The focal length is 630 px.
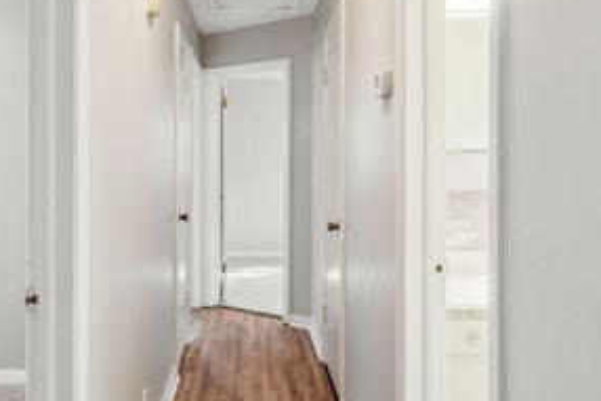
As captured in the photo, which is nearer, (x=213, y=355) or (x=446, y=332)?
(x=446, y=332)

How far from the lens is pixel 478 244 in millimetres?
2921

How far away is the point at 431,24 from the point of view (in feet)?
6.55

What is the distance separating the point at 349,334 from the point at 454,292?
0.83m

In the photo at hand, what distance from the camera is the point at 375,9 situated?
97.8 inches

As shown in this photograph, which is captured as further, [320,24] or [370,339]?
[320,24]

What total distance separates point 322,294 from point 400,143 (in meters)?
2.59

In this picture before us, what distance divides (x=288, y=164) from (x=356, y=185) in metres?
2.13

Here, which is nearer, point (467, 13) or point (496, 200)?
point (496, 200)

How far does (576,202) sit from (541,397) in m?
0.34

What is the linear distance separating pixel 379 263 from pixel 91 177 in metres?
1.18

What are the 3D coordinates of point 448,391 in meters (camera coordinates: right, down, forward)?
(0.52, 0.68, 2.35)

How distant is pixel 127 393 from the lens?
90.4 inches

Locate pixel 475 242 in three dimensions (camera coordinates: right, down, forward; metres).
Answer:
(0.77, 0.19, 2.92)

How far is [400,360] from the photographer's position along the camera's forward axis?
2065 mm

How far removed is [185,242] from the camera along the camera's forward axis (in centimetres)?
440

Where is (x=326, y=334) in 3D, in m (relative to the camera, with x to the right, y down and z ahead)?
(0.16, 0.86, 4.13)

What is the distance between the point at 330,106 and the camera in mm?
3968

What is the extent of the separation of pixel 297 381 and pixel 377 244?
1.71 metres

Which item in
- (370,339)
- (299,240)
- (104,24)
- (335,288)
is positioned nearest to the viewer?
(104,24)

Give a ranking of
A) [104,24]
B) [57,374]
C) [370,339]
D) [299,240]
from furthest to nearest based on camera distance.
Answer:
[299,240]
[370,339]
[104,24]
[57,374]

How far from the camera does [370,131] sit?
2612mm

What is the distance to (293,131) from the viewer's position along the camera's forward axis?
515 centimetres
